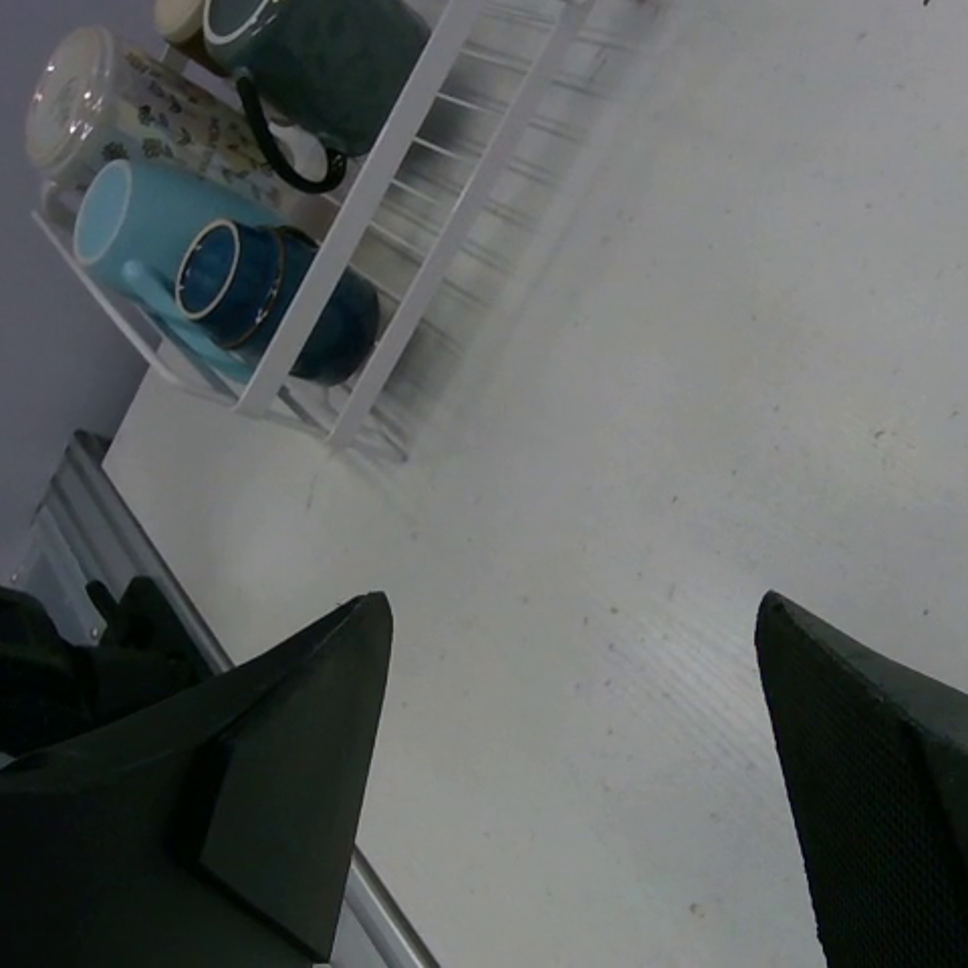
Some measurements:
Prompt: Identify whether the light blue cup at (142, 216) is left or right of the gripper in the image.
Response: left

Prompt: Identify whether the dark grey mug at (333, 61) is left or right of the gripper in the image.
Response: left

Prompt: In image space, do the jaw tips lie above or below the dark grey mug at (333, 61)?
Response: below

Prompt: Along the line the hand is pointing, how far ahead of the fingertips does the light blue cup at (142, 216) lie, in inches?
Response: 10.4in

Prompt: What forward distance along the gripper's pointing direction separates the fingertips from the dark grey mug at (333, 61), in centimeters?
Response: 34.4cm

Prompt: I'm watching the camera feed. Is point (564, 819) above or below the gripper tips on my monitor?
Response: below

